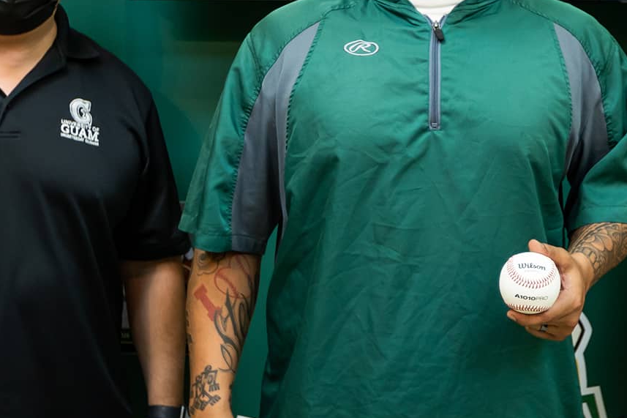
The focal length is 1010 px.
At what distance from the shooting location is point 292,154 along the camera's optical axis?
1.70 m

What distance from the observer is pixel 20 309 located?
2.03 m

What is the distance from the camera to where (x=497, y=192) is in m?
1.61

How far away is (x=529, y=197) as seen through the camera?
163 centimetres

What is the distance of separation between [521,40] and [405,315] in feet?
1.64

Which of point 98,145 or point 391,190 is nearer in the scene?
point 391,190

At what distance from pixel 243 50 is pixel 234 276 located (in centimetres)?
39

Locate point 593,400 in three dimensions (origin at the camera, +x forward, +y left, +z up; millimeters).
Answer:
(2522, -702, -481)

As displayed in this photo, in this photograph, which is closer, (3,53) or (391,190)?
(391,190)

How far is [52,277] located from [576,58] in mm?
1074

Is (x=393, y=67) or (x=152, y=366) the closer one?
(x=393, y=67)

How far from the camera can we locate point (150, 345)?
225 centimetres

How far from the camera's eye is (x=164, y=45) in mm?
2587

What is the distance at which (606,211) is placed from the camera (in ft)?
5.49

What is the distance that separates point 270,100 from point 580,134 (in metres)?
0.54

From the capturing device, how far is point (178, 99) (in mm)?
2594

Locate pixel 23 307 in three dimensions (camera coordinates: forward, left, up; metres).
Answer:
(2.03, 0.54, -0.18)

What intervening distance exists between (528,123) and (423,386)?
0.45 meters

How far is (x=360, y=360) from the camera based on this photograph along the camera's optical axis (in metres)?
1.66

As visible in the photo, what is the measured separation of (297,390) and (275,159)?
39 cm

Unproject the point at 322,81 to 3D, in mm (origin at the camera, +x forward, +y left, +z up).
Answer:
(1679, -15, 211)
